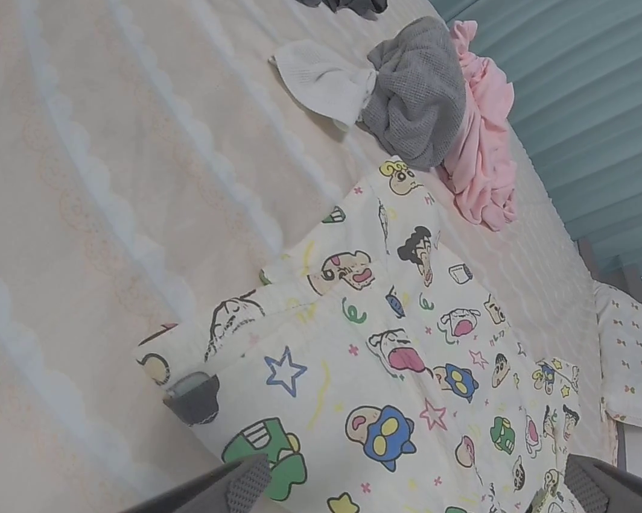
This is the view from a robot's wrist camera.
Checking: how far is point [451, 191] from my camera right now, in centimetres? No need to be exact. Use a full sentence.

Relative to the camera, point [451, 191] sits at a depth of 42 centimetres.

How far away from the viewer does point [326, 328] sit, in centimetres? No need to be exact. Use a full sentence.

From the viewpoint of this photo, point [326, 328] is 19 centimetres away.

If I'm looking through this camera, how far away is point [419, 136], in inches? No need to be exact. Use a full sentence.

The camera is separated from point [419, 136] by 13 inches.

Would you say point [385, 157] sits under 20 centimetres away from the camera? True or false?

false

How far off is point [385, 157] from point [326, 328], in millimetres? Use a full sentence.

distance from point [326, 328] to point [385, 157] is roughly 234 millimetres

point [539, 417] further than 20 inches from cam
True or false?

false

